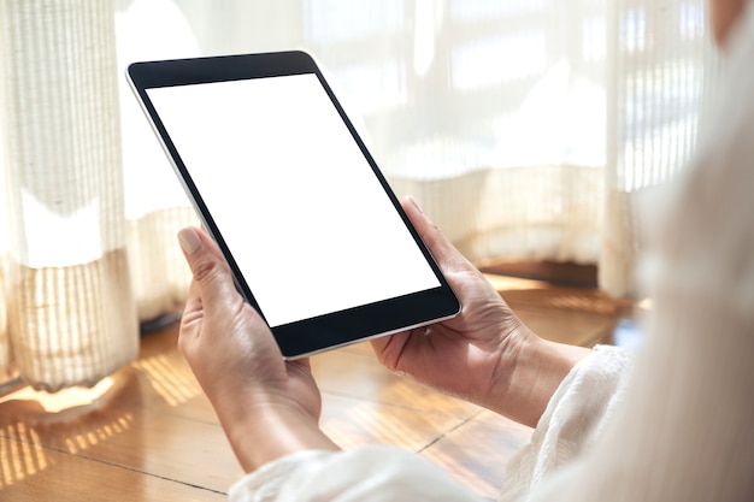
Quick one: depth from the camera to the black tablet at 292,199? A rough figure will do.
91 centimeters.
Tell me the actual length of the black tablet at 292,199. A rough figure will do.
20 centimeters.
